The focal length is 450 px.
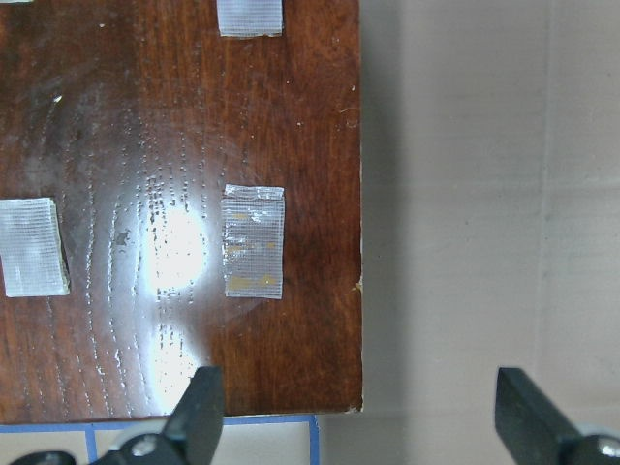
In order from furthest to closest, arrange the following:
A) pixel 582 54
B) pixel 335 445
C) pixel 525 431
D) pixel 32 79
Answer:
1. pixel 335 445
2. pixel 582 54
3. pixel 32 79
4. pixel 525 431

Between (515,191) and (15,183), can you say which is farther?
(515,191)

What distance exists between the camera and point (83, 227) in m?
0.235

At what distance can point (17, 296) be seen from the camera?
0.240 m

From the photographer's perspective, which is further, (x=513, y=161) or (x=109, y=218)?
(x=513, y=161)

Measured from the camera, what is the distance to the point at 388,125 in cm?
40.5

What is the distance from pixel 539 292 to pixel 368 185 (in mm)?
197

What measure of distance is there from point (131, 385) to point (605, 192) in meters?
0.428

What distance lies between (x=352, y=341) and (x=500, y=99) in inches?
10.95

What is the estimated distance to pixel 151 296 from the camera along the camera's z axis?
9.51 inches

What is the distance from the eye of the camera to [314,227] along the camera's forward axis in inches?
9.27

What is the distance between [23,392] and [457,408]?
382 mm

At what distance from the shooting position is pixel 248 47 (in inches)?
8.76

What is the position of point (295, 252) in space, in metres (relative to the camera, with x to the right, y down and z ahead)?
(-0.012, 0.011, 0.238)

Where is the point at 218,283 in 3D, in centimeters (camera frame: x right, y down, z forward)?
(-5.3, 2.8, 24.0)

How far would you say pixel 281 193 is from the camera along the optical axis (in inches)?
9.17

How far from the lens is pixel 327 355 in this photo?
0.807 feet

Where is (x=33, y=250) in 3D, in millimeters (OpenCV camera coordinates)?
(-148, 10, 236)

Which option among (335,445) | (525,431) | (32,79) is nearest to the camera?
(525,431)

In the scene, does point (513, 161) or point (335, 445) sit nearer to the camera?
point (513, 161)

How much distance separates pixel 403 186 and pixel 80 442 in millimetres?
410

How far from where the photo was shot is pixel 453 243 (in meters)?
0.427

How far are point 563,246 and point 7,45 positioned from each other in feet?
1.484
